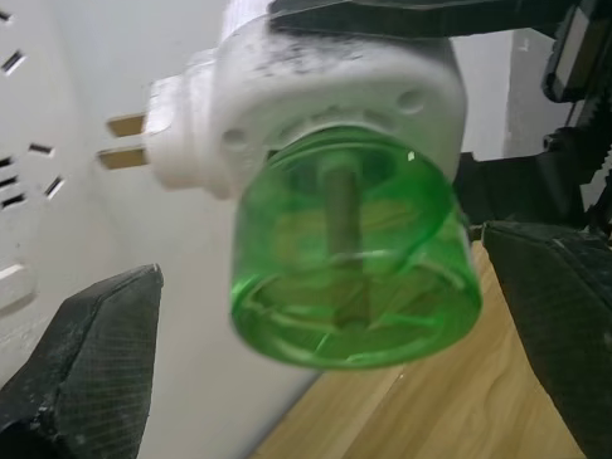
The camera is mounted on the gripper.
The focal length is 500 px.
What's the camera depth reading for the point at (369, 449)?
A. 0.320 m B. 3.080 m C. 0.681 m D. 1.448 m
A
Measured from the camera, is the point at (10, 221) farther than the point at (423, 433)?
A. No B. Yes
A
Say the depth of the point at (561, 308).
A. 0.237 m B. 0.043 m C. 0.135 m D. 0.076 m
D
